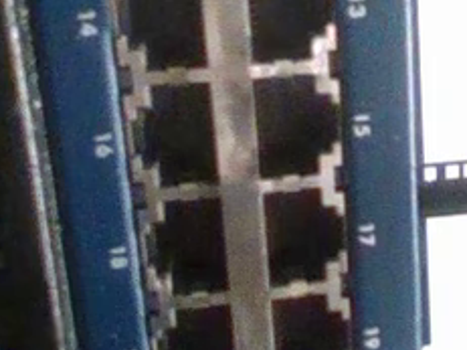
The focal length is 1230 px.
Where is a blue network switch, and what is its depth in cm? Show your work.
Position in the image: (223, 5)
Opposite edges: (70, 259), (419, 246)
Apparent size = sqrt((419 - 70)^2 + (259 - 246)^2) = 349 px
True size ≈ 4.4 cm
Depth = focal length * true size / apparent size = 1230 * 4.4 / 349 = 15.5 cm
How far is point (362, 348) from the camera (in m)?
0.16
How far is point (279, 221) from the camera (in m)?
0.16
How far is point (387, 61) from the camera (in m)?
0.15
